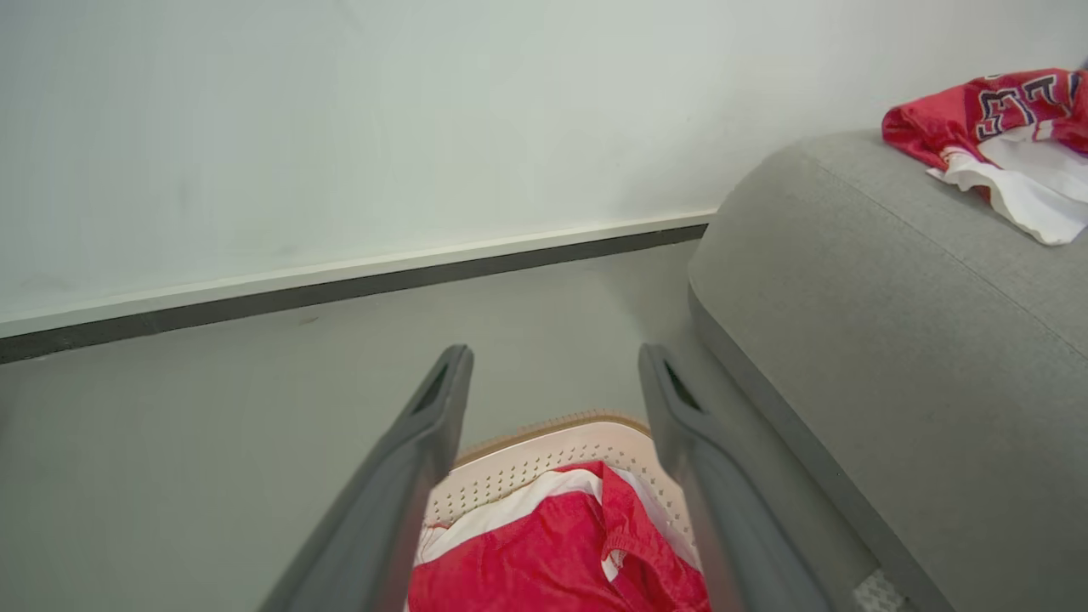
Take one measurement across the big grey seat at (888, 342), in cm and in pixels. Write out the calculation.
Real span ≈ 46.7 cm
Opposite edges: (888, 146), (888, 573)
Apparent span = 573 − 146 = 427 px
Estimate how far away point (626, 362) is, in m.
0.639
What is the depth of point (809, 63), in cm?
66.0
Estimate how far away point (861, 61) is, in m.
0.697
